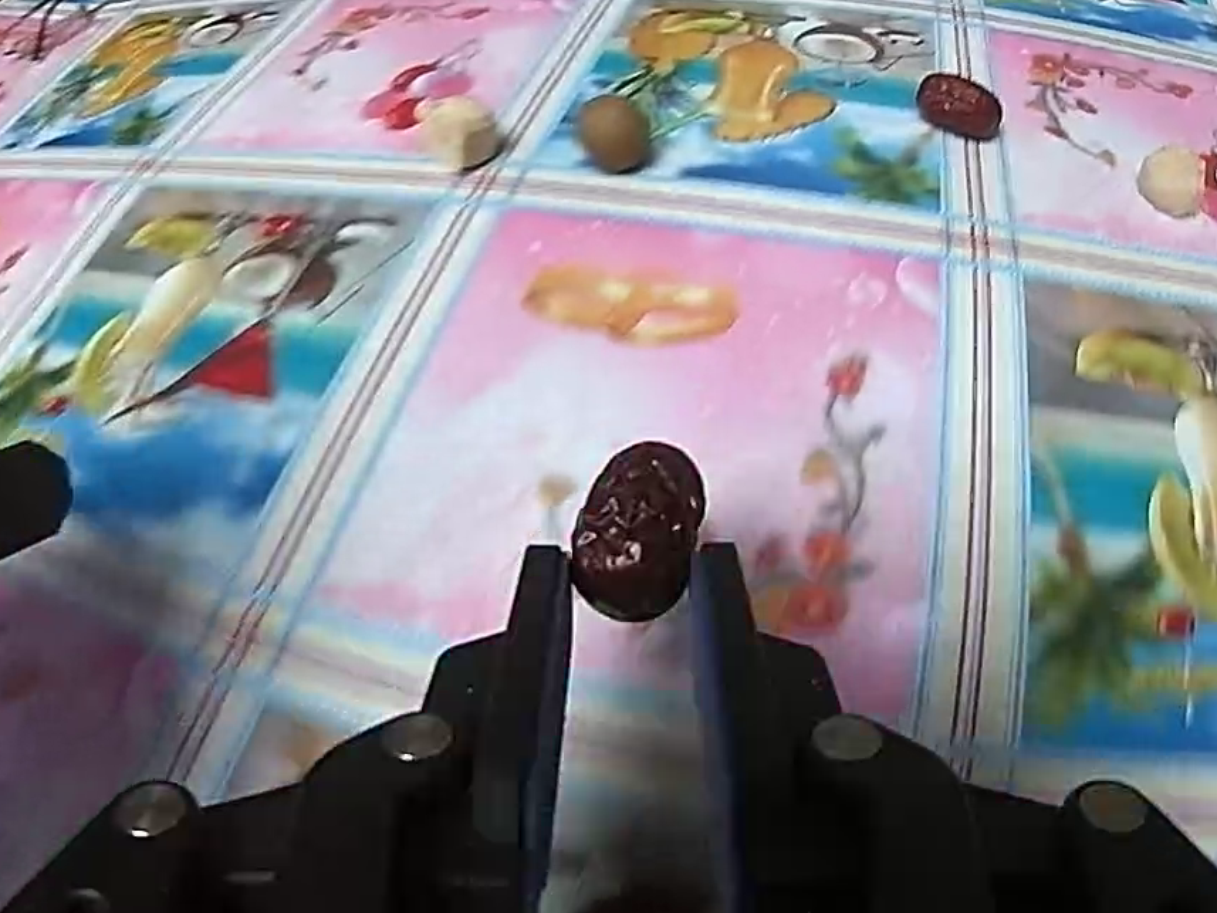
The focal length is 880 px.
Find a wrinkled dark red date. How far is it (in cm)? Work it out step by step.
Location: (634, 510)
Opposite edges: (615, 619), (657, 441)
Size in the image = √((657 − 615)² + (619 − 441)²) = 183 px
True size ≈ 2.7 cm
Distance = focal length × true size ÷ size in the image = 880 × 2.7 ÷ 183 = 13.0 cm
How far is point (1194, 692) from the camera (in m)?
0.136
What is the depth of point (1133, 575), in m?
0.155
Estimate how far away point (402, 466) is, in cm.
19.1
